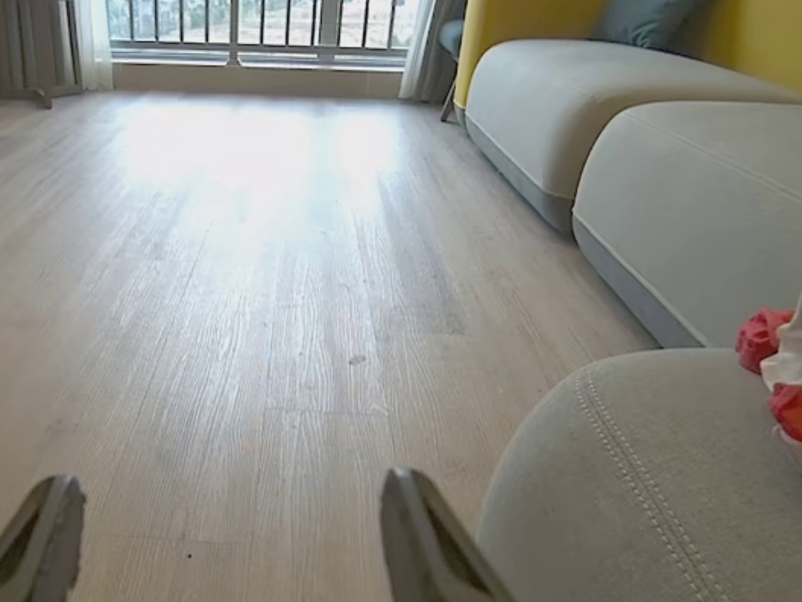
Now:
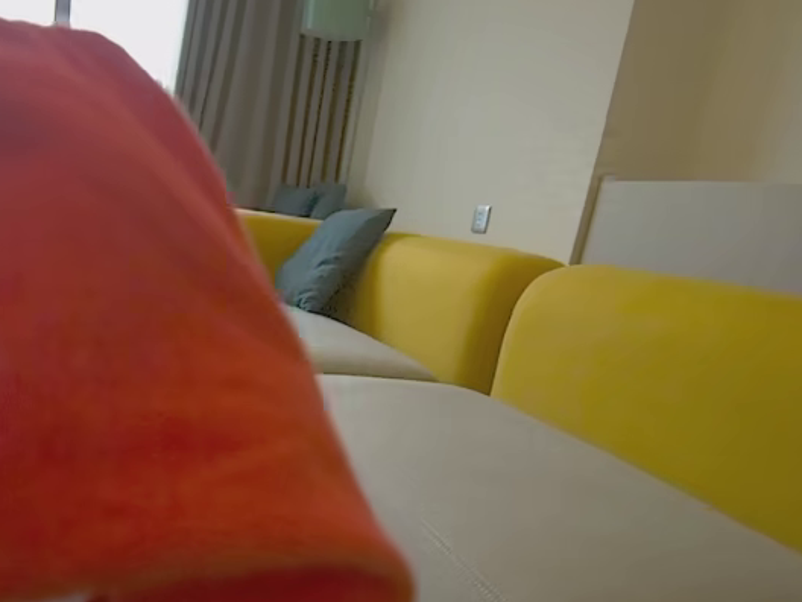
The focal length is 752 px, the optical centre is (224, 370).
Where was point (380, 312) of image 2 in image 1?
[743, 39]
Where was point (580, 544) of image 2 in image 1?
out of view
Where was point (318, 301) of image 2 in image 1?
[661, 34]
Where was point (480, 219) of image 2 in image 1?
out of view
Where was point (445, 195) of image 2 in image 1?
out of view
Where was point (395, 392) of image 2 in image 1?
[781, 113]
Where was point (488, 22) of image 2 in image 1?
out of view
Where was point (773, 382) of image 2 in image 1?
out of view
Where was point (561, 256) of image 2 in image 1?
out of view
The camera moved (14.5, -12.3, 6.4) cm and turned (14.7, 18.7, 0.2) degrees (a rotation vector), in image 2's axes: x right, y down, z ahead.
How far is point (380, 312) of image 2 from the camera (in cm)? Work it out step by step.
In image 1: (743, 39)
Lens distortion: too large to triangulate
Depth by eye ≈ 232.0 cm
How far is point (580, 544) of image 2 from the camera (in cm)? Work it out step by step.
In image 1: out of view, so can't triangulate
Depth by eye ≈ 89.4 cm
